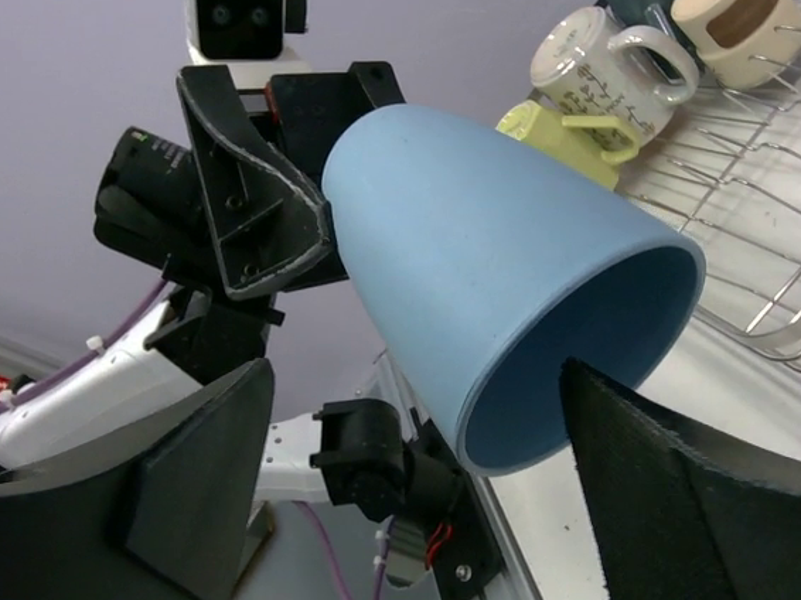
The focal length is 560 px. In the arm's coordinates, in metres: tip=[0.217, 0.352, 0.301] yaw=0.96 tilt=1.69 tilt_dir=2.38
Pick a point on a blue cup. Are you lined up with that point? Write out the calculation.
Blue cup: pixel (497, 266)
Going straight down, the gripper lands: right of the picture
Gap right in the picture ~ 0.043 m (measured parallel to the ground, though from here the point appears left of the landing spot)
Gap up in the picture ~ -0.014 m
Picture right, in the arm's axes = (cos(yaw), sin(yaw)) = (cos(0.96), sin(0.96)) = (0.574, 0.819)
Picture up, in the arm's axes = (-sin(yaw), cos(yaw)) = (-0.819, 0.574)
Move = gap right * picture right + gap up * picture up = 0.043 * (0.574, 0.819) + (-0.014) * (-0.819, 0.574) = (0.036, 0.027) m
Goal = tip + move = (0.217, 0.352) + (0.036, 0.027) = (0.253, 0.379) m
Length of the move = sqrt(0.036**2 + 0.027**2) = 0.045 m
Lined up (within 0.02 m)? 0.045 >= 0.02, so no
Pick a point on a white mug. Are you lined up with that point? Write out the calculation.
White mug: pixel (592, 67)
Going straight down, the gripper lands: right of the picture
Gap right in the picture ~ 0.067 m (measured parallel to the ground, though from here the point appears left of the landing spot)
Gap up in the picture ~ 0.390 m
Picture right, in the arm's axes = (cos(yaw), sin(yaw)) = (cos(0.96), sin(0.96)) = (0.574, 0.819)
Picture up, in the arm's axes = (-sin(yaw), cos(yaw)) = (-0.819, 0.574)
Move = gap right * picture right + gap up * picture up = 0.067 * (0.574, 0.819) + 0.390 * (-0.819, 0.574) = (-0.281, 0.279) m
Goal = tip + move = (0.217, 0.352) + (-0.281, 0.279) = (-0.064, 0.631) m
Length of the move = sqrt((-0.281)**2 + 0.279**2) = 0.396 m
Lined up (within 0.02 m)? 0.396 >= 0.02, so no
